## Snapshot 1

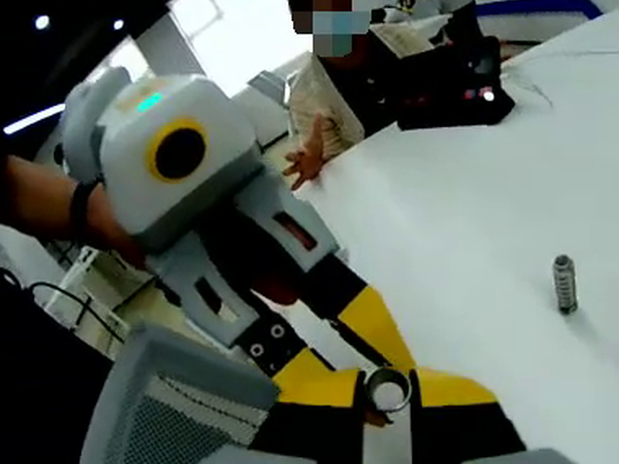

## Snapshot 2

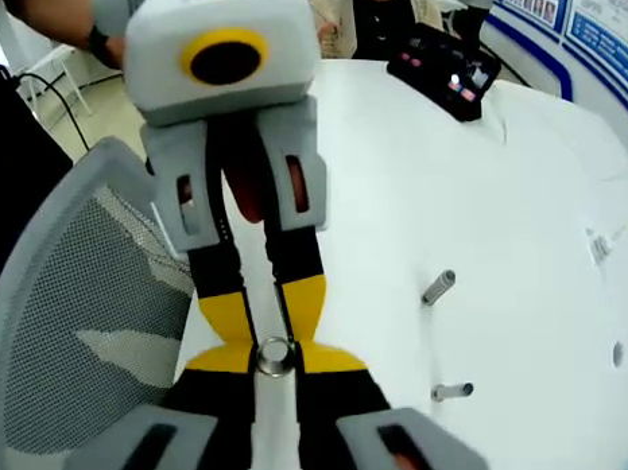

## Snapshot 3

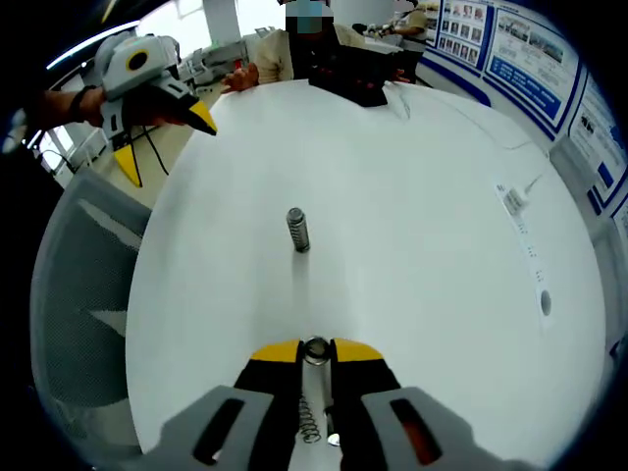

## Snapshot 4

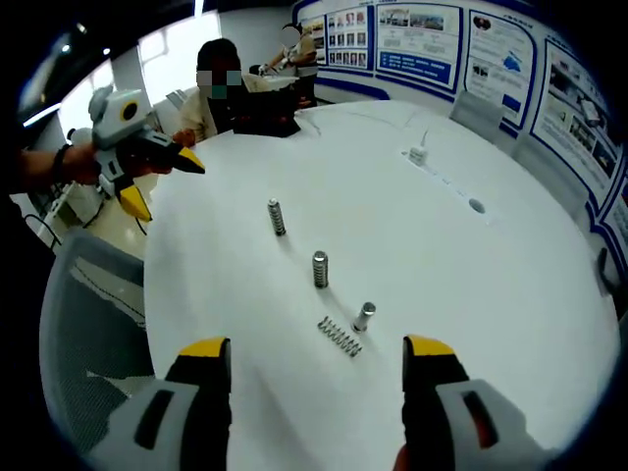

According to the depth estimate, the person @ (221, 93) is 0.617 m from the camera.
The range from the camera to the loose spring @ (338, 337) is 0.198 m.
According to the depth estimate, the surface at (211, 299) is 0.227 m from the camera.
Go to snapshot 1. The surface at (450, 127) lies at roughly 0.521 m from the camera.
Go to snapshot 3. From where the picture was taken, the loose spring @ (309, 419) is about 0.127 m away.
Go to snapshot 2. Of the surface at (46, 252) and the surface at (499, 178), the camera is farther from the surface at (499, 178).
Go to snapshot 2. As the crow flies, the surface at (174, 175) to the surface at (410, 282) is 0.249 m.
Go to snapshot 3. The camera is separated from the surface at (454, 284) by 0.182 m.
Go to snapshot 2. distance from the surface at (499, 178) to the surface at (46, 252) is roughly 0.564 m
